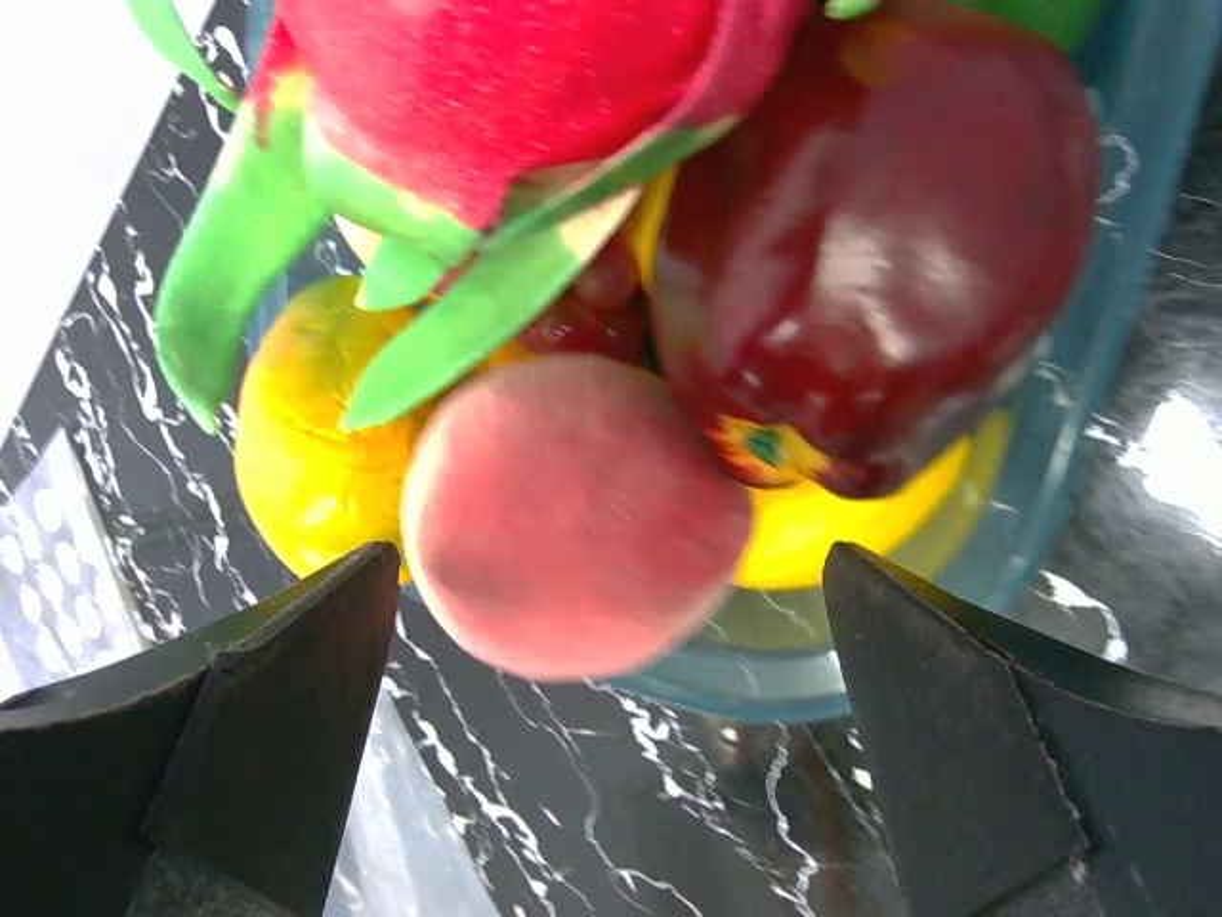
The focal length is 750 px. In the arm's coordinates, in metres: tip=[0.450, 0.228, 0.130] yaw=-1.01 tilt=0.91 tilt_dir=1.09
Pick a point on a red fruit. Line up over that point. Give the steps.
Red fruit: at (518, 79)
Where the gripper would land: (609, 564)
Gap right in the image: about 0.008 m (as if seen from straight overhead; perspective puts the point's pixel left of the landing spot)
Gap up in the image: about 0.079 m
Image right, in the arm's axes = (cos(yaw), sin(yaw)) = (cos(-1.01), sin(-1.01)) = (0.532, -0.847)
Image up, in the arm's axes = (-sin(yaw), cos(yaw)) = (0.847, 0.532)
Move = gap right * image right + gap up * image up = 0.008 * (0.532, -0.847) + 0.079 * (0.847, 0.532) = (0.071, 0.035) m
New position = tip + move = (0.450, 0.228) + (0.071, 0.035) = (0.521, 0.263) m
Distance to move = sqrt(0.071^2 + 0.035^2) = 0.079 m
Lined up to begin with (within 0.02 m)? 0.079 >= 0.02, so no
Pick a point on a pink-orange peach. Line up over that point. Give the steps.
Pink-orange peach: at (575, 518)
Where the gripper would land: (609, 564)
Gap right in the image: about -0.004 m
Gap up in the image: about 0.010 m
Image right, in the arm's axes = (cos(yaw), sin(yaw)) = (cos(-1.01), sin(-1.01)) = (0.532, -0.847)
Image up, in the arm's axes = (-sin(yaw), cos(yaw)) = (0.847, 0.532)
Move = gap right * image right + gap up * image up = -0.004 * (0.532, -0.847) + 0.010 * (0.847, 0.532) = (0.006, 0.009) m
New position = tip + move = (0.450, 0.228) + (0.006, 0.009) = (0.456, 0.237) m
Distance to move = sqrt(0.006^2 + 0.009^2) = 0.011 m
Lined up to begin with (within 0.02 m)? 0.011 < 0.02, so yes
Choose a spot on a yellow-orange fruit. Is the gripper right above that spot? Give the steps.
Yellow-orange fruit: at (316, 461)
Where the gripper would land: (609, 564)
Gap right in the image: about -0.076 m
Gap up in the image: about 0.017 m
Image right, in the arm's axes = (cos(yaw), sin(yaw)) = (cos(-1.01), sin(-1.01)) = (0.532, -0.847)
Image up, in the arm's axes = (-sin(yaw), cos(yaw)) = (0.847, 0.532)
Move = gap right * image right + gap up * image up = -0.076 * (0.532, -0.847) + 0.017 * (0.847, 0.532) = (-0.026, 0.073) m
New position = tip + move = (0.450, 0.228) + (-0.026, 0.073) = (0.424, 0.301) m
Distance to move = sqrt((-0.026)^2 + 0.073^2) = 0.077 m
Lined up (within 0.02 m)? 0.077 >= 0.02, so no
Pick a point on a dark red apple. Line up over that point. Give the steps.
Dark red apple: at (879, 251)
Where the gripper would land: (609, 564)
Gap right in the image: about 0.052 m
Gap up in the image: about 0.055 m
Image right, in the arm's axes = (cos(yaw), sin(yaw)) = (cos(-1.01), sin(-1.01)) = (0.532, -0.847)
Image up, in the arm's axes = (-sin(yaw), cos(yaw)) = (0.847, 0.532)
Move = gap right * image right + gap up * image up = 0.052 * (0.532, -0.847) + 0.055 * (0.847, 0.532) = (0.074, -0.015) m
New position = tip + move = (0.450, 0.228) + (0.074, -0.015) = (0.524, 0.213) m
Distance to move = sqrt(0.074^2 + (-0.015)^2) = 0.076 m
Lined up to begin with (within 0.02 m)? 0.076 >= 0.02, so no
